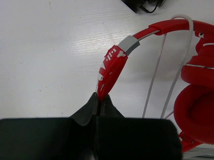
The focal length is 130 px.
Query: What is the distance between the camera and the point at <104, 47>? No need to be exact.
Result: 30cm
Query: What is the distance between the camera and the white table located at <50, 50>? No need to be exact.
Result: 34cm
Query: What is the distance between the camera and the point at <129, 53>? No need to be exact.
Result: 11cm
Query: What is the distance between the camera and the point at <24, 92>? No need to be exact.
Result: 40cm
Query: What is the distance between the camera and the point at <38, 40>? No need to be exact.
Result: 33cm
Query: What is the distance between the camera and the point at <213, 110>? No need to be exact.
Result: 16cm
